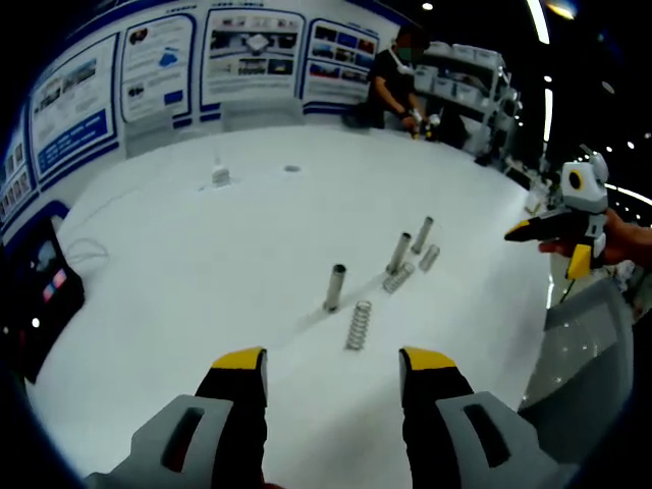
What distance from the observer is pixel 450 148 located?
1.350 meters

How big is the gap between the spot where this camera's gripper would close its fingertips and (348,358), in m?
0.073

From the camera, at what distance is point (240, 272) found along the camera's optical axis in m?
0.234

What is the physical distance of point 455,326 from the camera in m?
0.209

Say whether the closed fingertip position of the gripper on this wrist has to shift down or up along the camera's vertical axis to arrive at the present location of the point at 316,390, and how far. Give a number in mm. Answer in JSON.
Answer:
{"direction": "down", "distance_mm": 57}

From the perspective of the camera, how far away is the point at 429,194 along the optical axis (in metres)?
0.485

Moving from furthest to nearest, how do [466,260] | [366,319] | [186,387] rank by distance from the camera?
[466,260]
[366,319]
[186,387]

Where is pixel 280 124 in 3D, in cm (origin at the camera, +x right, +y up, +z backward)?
(-24.2, 62.1, -93.2)

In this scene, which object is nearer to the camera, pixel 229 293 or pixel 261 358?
pixel 261 358

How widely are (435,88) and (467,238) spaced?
8.545ft

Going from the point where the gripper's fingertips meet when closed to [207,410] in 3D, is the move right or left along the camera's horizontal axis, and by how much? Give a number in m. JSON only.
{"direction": "left", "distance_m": 0.043}

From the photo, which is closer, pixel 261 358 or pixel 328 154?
pixel 261 358

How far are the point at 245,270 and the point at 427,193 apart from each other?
45.4 cm

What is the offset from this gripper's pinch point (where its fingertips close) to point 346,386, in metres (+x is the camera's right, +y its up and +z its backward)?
(0.011, -0.056, -0.040)

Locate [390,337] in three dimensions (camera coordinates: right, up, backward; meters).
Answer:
(0.061, -0.087, -0.196)

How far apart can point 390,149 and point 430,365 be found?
2.904 feet

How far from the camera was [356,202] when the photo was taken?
0.391 m

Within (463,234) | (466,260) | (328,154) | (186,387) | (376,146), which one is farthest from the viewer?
(376,146)

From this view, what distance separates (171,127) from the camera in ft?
3.804

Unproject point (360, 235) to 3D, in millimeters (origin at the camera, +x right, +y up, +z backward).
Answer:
(45, 20, -313)

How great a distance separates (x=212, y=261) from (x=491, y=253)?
46.9 cm

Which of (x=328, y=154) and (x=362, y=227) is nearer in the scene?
(x=362, y=227)

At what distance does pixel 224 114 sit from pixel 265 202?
29.44 inches

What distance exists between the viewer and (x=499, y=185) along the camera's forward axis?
2.672 ft

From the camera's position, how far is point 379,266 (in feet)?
0.888

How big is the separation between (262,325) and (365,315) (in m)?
0.101

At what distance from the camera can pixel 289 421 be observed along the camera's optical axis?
0.127m
